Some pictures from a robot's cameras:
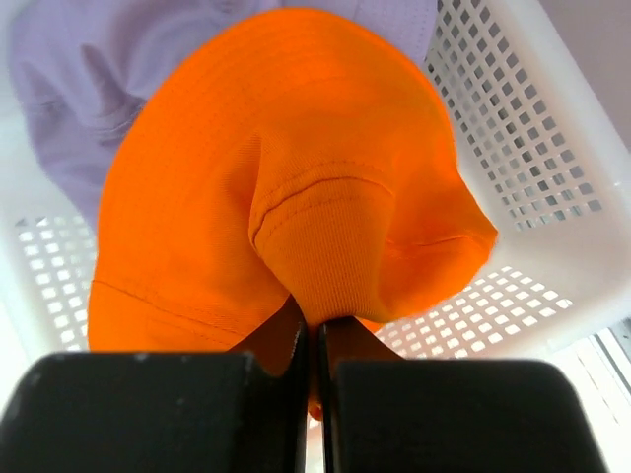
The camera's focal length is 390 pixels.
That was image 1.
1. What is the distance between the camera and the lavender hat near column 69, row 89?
207 millimeters.
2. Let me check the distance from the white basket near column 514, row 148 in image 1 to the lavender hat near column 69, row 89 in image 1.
265 millimeters.
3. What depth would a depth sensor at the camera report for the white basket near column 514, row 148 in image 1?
254 millimeters.
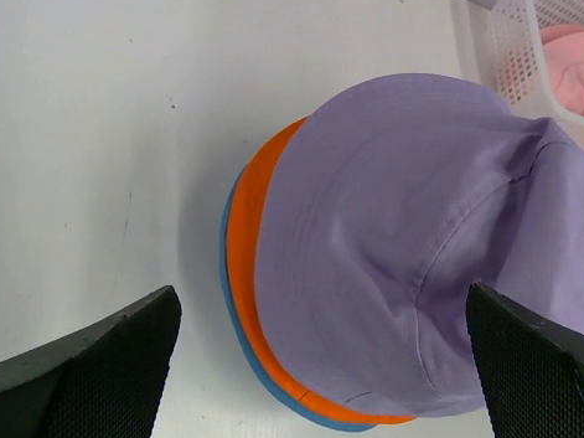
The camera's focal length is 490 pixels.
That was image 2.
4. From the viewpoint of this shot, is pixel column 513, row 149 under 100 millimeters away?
No.
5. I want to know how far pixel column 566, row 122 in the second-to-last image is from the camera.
216 millimeters.
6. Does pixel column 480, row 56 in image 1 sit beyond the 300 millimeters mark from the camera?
No.
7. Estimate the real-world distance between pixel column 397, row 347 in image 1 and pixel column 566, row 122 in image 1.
168 millimeters.
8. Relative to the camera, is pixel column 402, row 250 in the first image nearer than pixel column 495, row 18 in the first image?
Yes.
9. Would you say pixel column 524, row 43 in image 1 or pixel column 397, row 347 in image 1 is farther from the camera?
Pixel column 397, row 347 in image 1.
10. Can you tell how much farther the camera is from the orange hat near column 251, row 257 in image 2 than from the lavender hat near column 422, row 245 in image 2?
96 millimeters.
